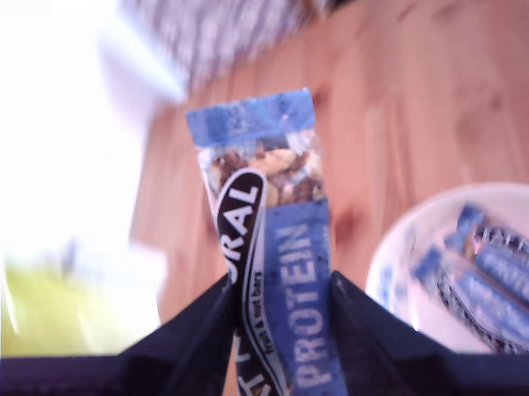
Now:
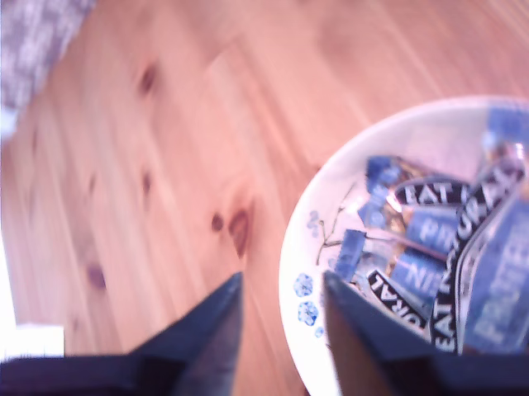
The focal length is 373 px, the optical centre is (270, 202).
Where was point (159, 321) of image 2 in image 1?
hidden
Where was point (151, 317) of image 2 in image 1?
hidden
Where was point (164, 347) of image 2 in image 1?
on the gripper
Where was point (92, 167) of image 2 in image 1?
hidden
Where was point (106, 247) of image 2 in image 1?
hidden
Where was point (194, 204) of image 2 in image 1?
hidden
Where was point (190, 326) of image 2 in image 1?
on the gripper
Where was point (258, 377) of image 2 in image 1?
hidden
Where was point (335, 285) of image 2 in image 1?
on the gripper
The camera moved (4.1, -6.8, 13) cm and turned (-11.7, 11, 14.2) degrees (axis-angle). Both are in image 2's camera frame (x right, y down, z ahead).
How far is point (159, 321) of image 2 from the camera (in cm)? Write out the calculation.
Same point in image 1: hidden, so can't triangulate
Estimated depth ≈ 36.3 cm
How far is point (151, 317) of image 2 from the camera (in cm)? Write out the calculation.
Same point in image 1: hidden, so can't triangulate
Estimated depth ≈ 37.1 cm
